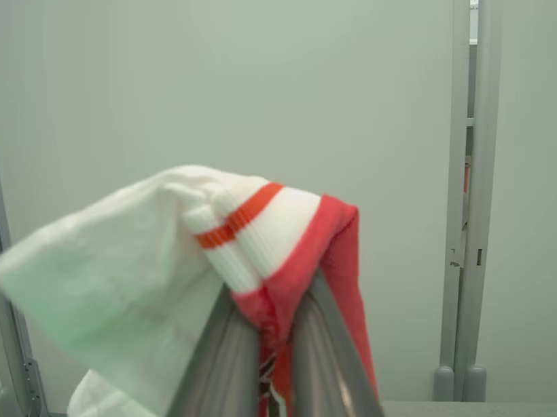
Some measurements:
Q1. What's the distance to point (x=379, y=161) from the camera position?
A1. Somewhere near 0.646 m.

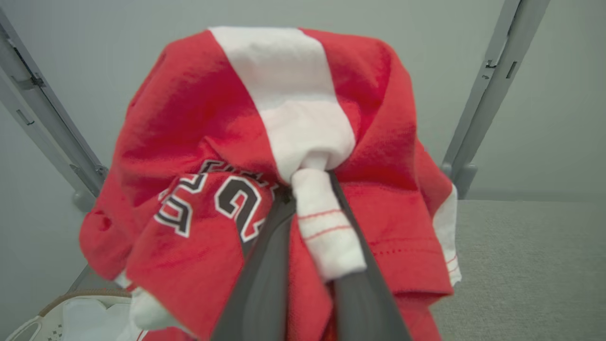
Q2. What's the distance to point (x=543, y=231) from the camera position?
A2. Somewhere near 0.289 m.

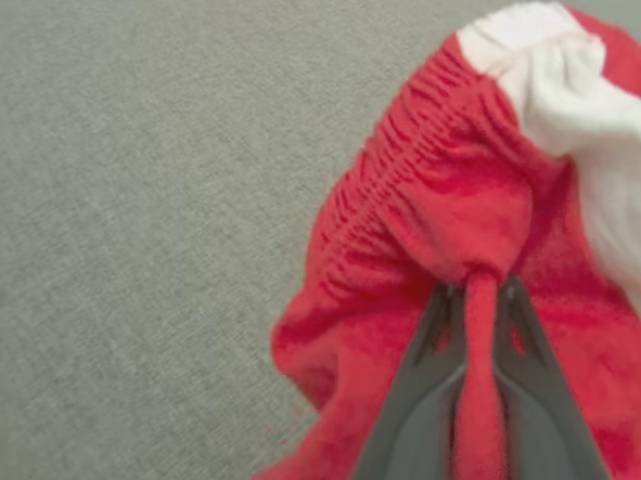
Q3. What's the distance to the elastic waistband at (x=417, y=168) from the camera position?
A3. Somewhere near 0.093 m.

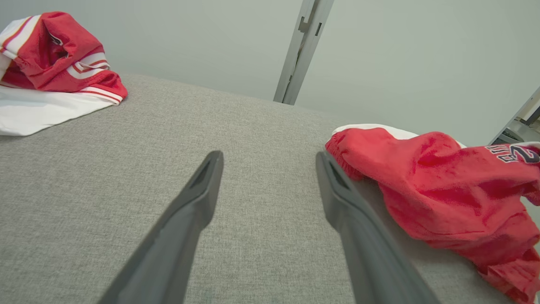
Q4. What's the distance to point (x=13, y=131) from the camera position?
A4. Somewhere near 0.206 m.

